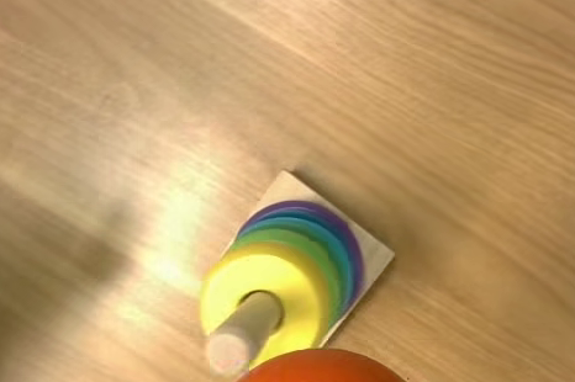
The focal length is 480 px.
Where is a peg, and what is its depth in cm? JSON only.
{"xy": [246, 334], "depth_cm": 12.8}
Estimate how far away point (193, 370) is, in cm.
32.6
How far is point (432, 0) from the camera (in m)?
0.281
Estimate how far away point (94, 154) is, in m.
0.309
